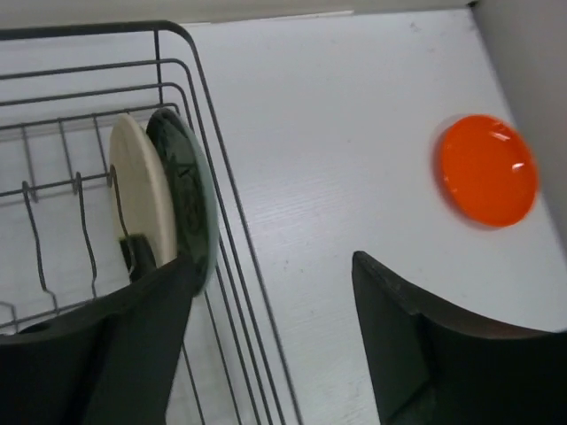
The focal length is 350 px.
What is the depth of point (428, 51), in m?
0.479
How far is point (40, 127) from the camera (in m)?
0.332
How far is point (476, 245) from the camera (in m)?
0.435
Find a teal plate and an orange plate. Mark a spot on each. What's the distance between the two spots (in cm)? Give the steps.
Teal plate: at (183, 159), depth: about 23.0 cm
Orange plate: at (489, 170), depth: about 45.9 cm
Difference in the image plane: about 33.7 cm
Depth difference = 45.9 - 23.0 = 22.9 cm
Total distance = sqrt(difference in the image plane^2 + depth difference^2) = sqrt(33.7^2 + 22.9^2) = 40.7 cm
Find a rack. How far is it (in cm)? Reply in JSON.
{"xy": [69, 114], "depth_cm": 34.0}
